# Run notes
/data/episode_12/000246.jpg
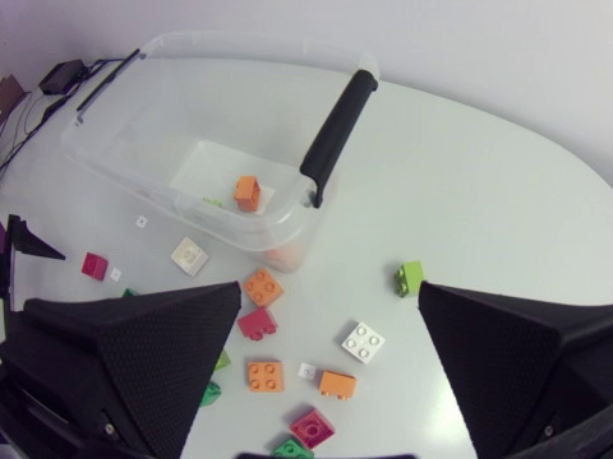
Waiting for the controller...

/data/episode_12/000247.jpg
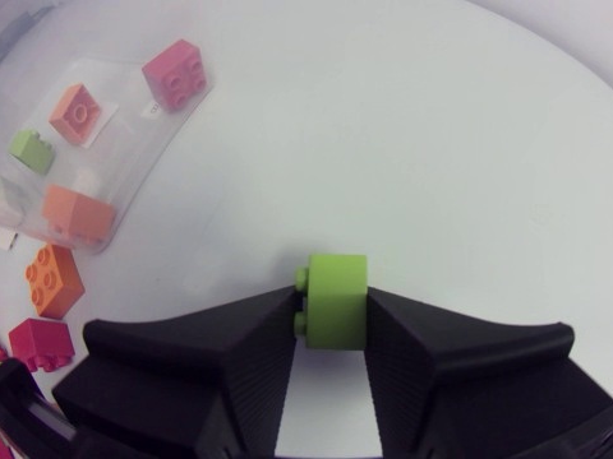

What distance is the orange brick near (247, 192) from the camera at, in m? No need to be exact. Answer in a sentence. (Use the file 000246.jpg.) The z-distance from the camera to the orange brick near (247, 192) is 0.33 m.
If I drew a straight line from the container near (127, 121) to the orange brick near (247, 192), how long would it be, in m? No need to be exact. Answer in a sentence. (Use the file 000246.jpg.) Between the container near (127, 121) and the orange brick near (247, 192), the distance is 0.18 m.
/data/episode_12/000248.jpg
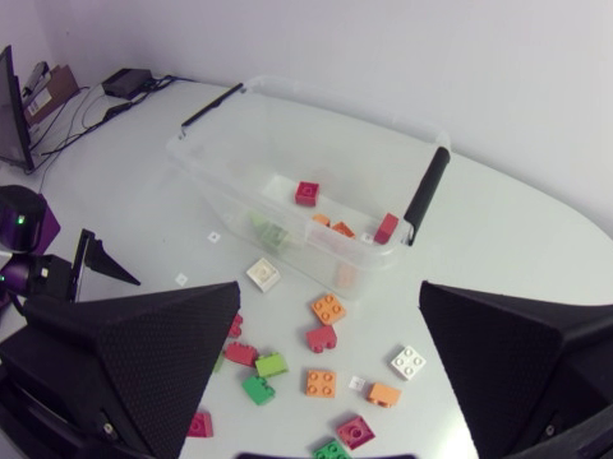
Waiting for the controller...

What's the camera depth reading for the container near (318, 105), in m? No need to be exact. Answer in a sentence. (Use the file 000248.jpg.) The estimated depth of the container near (318, 105) from the camera is 0.35 m.
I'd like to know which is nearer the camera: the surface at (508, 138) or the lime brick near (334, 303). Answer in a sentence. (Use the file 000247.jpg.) Measured from the camera, the closer of the surface at (508, 138) and the lime brick near (334, 303) is the lime brick near (334, 303).
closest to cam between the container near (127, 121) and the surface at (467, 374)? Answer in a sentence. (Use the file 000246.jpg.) Of the container near (127, 121) and the surface at (467, 374), the shallower in depth is the surface at (467, 374).
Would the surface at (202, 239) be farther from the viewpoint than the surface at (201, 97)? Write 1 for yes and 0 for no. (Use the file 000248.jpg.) 0
